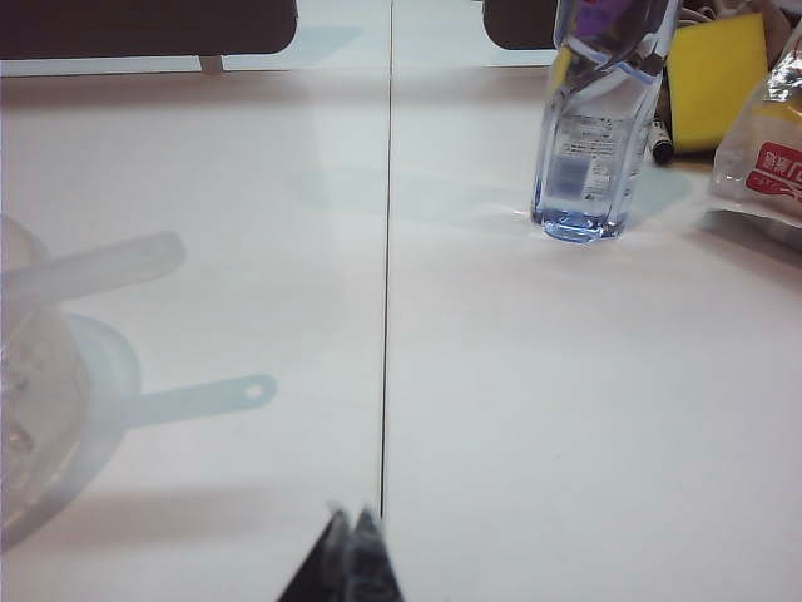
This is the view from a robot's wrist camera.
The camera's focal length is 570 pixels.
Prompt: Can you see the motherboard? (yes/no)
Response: no

Prompt: Give the pixel coordinates of the snack packet.
Response: (771,164)

